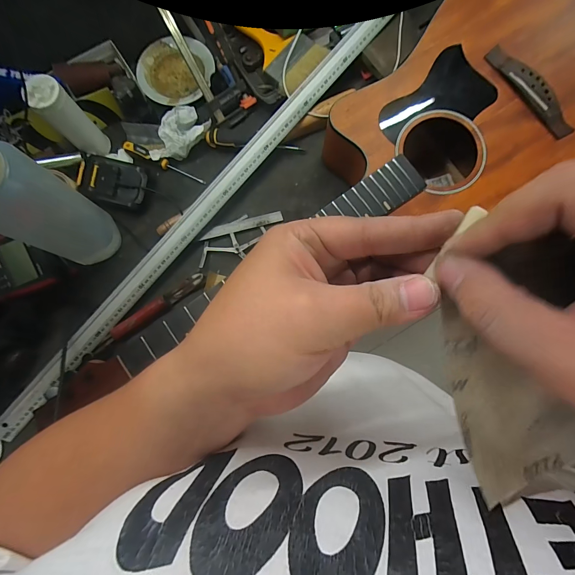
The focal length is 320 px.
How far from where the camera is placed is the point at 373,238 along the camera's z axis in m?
0.148

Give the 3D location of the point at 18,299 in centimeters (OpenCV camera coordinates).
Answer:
(-38.3, 1.7, 46.0)

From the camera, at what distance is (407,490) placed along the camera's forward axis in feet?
0.539

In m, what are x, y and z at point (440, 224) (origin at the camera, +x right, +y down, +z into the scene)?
(0.068, -0.028, 0.143)

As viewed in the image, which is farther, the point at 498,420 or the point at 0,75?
the point at 0,75

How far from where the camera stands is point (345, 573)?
12.9 centimetres

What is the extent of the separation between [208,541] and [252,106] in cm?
60.2

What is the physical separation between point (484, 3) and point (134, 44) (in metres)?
0.550

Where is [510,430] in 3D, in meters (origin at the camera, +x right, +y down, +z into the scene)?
(0.106, 0.068, 0.154)

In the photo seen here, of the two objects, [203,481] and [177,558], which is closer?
[177,558]

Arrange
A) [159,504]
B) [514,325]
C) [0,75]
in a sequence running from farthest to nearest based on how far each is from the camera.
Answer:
[0,75] > [159,504] > [514,325]

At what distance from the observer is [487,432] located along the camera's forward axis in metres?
0.154

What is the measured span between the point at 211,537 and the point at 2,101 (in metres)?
0.636

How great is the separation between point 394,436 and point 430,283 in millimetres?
115

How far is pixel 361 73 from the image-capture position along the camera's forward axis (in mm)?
574

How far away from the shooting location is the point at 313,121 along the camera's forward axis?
54.7cm

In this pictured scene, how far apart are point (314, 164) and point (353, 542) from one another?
53.1cm

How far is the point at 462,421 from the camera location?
15.3 centimetres

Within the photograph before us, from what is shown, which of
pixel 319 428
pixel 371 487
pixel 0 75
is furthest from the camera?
pixel 0 75

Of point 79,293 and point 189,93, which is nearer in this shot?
point 79,293

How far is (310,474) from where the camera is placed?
171 millimetres

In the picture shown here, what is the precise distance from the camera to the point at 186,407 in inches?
6.03

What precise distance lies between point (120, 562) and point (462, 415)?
158 millimetres
